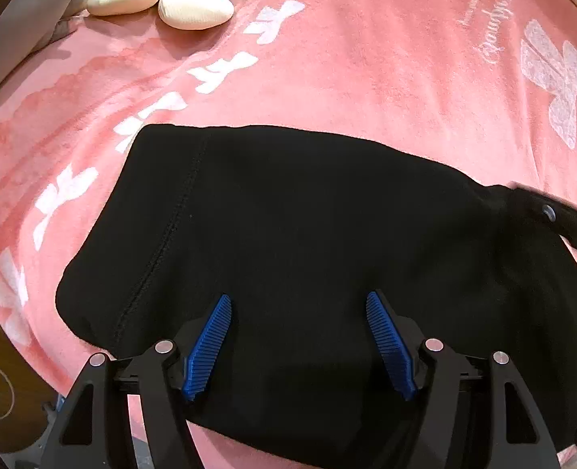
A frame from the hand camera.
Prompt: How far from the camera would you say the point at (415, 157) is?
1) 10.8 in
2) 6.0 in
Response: 2

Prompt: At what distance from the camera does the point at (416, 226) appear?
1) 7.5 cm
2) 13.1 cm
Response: 2

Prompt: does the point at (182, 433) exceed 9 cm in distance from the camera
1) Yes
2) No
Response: 2

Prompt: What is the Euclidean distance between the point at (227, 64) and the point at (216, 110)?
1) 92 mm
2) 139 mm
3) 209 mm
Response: 2

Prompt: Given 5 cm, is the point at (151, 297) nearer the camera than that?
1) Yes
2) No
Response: 2

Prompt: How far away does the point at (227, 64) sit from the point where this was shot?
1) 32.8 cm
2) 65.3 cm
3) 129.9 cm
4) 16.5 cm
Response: 1

